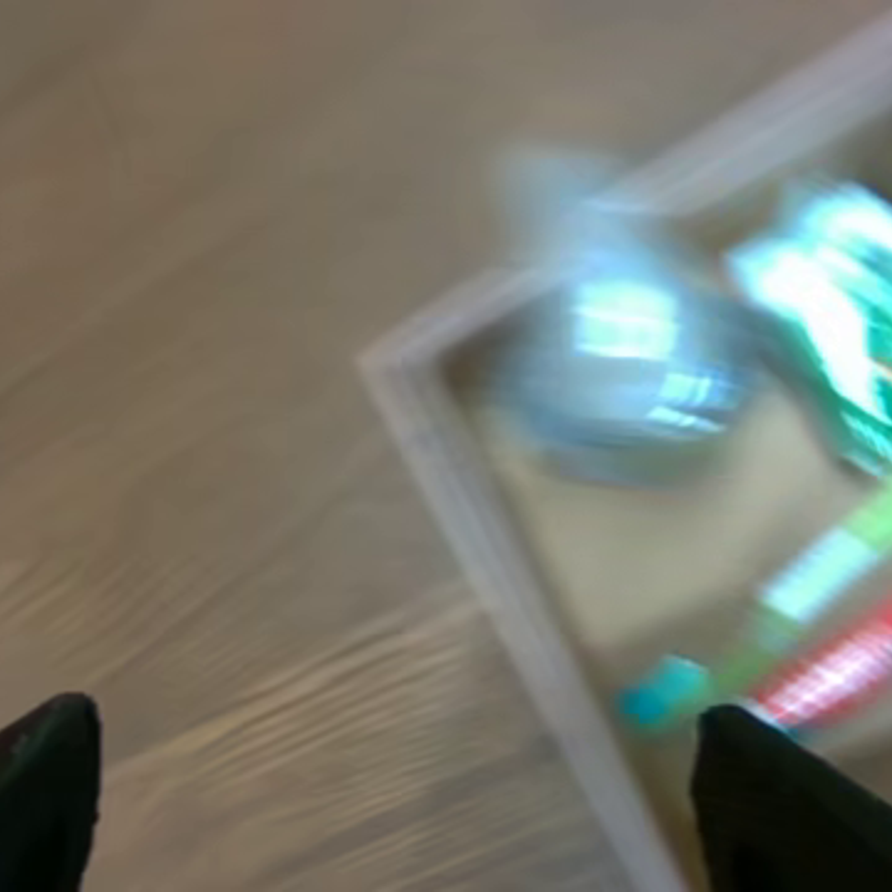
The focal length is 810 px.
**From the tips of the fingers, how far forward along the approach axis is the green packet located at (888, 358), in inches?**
8 in

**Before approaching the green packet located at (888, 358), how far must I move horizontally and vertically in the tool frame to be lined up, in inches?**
7 in to the right and 1 in down

